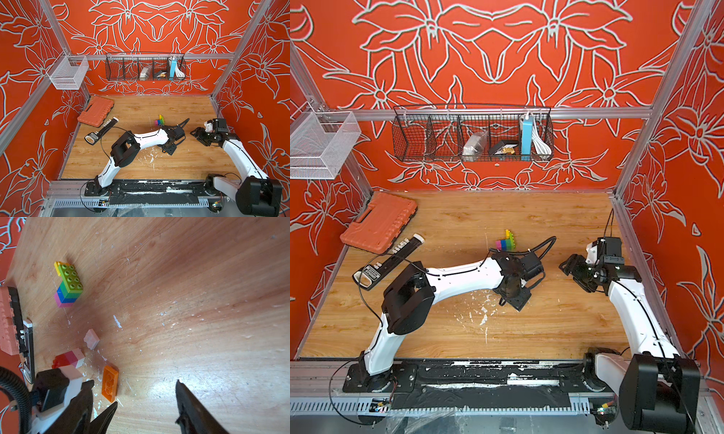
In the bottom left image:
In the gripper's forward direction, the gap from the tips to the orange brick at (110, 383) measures 0.116 m.
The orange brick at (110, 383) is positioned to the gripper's left.
